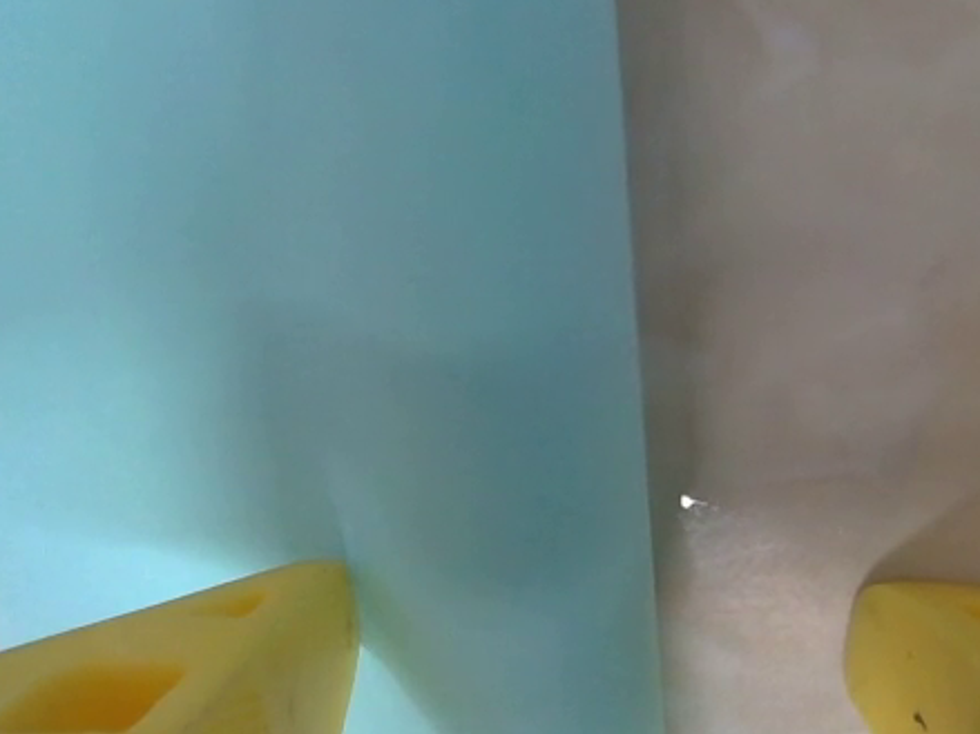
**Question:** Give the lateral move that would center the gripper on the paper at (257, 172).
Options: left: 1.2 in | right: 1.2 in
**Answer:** left: 1.2 in

